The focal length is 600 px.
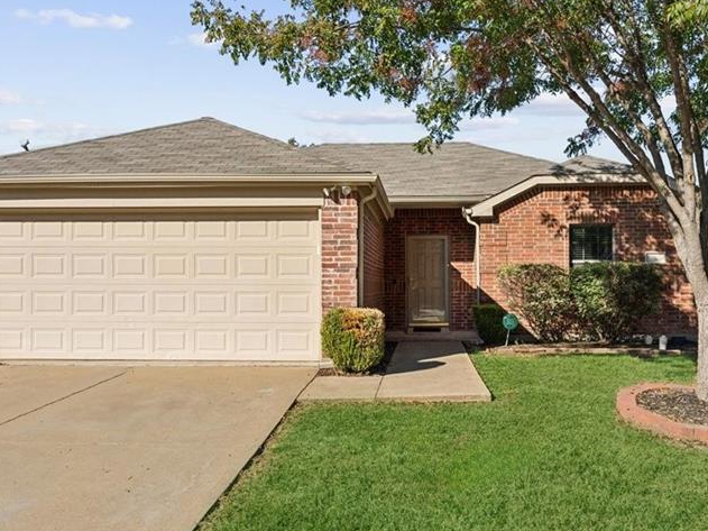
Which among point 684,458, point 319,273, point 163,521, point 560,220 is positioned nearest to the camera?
point 163,521

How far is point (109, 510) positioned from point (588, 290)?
8.99m

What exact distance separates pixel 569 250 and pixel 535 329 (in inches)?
80.9

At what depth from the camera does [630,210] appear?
39.9 ft

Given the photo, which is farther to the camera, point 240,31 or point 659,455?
point 240,31

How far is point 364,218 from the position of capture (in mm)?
10271

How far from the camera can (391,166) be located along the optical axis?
626 inches

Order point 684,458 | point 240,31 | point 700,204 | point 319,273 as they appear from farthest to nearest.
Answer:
point 319,273 > point 240,31 > point 700,204 > point 684,458

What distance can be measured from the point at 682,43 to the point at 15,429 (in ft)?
29.1

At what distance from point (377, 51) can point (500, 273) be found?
5723 millimetres

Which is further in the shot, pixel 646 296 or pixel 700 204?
pixel 646 296

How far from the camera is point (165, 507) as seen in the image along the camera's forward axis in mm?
4228

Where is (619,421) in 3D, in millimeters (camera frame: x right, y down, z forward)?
(2723, 1595, 5887)

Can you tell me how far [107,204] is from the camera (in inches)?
389

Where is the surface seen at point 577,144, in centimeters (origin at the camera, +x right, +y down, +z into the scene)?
(354, -190, 941)

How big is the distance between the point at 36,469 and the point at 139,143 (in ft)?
23.7

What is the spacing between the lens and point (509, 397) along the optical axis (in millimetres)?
6981

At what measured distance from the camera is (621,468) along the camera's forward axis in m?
4.59

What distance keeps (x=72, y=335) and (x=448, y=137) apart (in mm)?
6710

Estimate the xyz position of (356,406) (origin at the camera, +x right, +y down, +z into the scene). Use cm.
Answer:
(4, 162, 677)

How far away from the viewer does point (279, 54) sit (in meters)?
8.08

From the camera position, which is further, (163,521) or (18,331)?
(18,331)

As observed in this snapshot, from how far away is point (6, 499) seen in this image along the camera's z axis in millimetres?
4531
